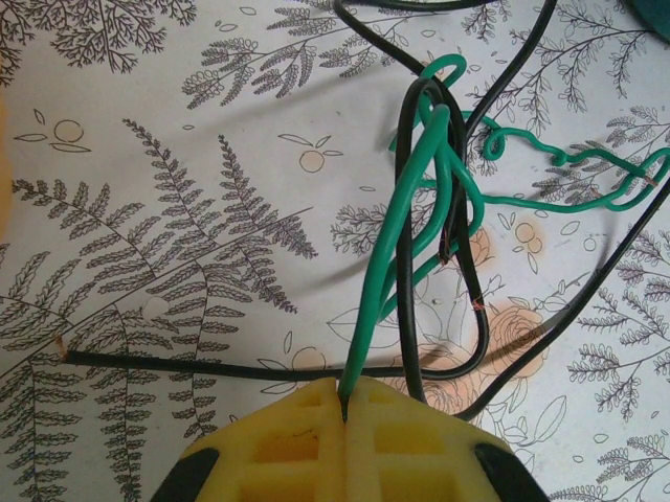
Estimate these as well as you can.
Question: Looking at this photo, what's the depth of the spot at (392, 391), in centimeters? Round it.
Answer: 8 cm

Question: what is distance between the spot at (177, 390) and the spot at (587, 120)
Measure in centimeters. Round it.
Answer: 19 cm

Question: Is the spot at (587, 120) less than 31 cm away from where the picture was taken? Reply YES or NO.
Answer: YES

